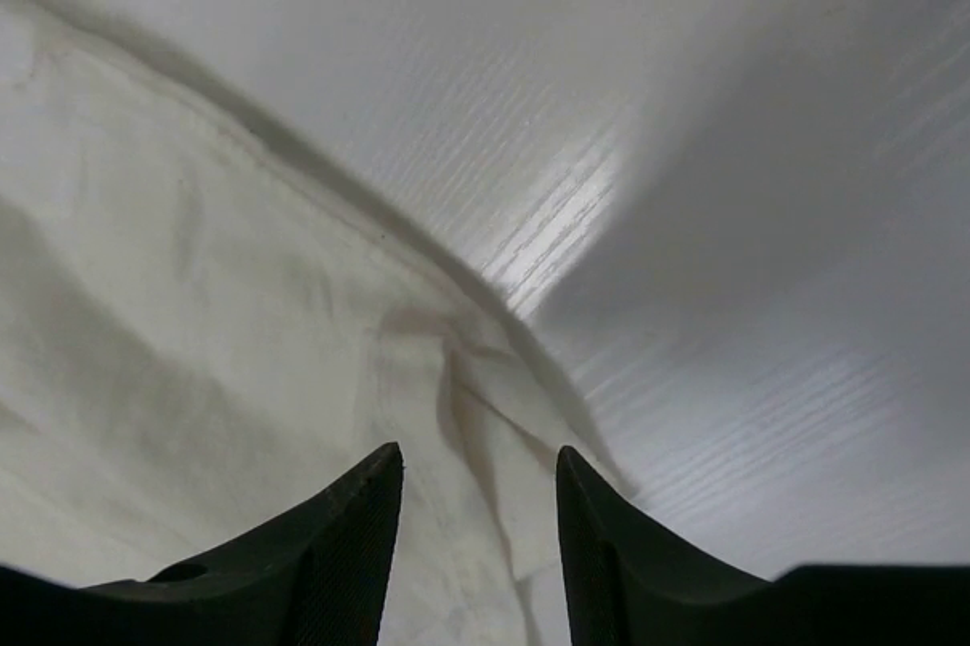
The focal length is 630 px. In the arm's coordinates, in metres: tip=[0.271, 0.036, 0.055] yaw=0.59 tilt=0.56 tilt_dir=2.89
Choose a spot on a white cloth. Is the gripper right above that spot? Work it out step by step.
White cloth: at (207, 335)
Where the gripper would land: (539, 384)
Gap right in the picture ≈ -0.125 m
Gap up in the picture ≈ -0.003 m
Picture right, in the arm's axes = (cos(yaw), sin(yaw)) = (cos(0.59), sin(0.59)) = (0.831, 0.556)
Picture up, in the arm's axes = (-sin(yaw), cos(yaw)) = (-0.556, 0.831)
Move = gap right · picture right + gap up · picture up = -0.125 · (0.831, 0.556) + (-0.003) · (-0.556, 0.831) = (-0.102, -0.072) m
Goal = tip + move = (0.271, 0.036) + (-0.102, -0.072) = (0.169, -0.036) m
Length of the move = √((-0.102)² + (-0.072)²) = 0.125 m
Lined up (within 0.02 m)? 0.125 ≥ 0.02, so no
